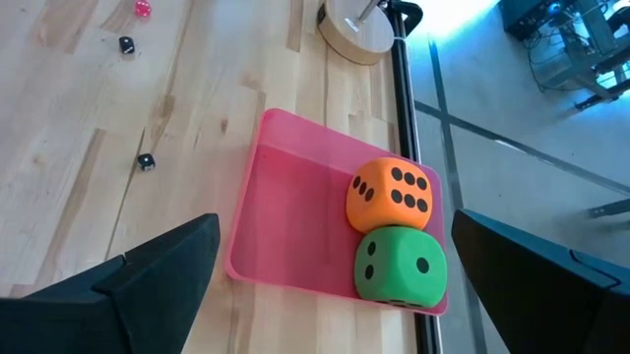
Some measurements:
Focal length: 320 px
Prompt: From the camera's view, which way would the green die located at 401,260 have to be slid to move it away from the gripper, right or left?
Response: Right

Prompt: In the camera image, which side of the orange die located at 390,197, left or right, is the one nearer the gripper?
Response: Left

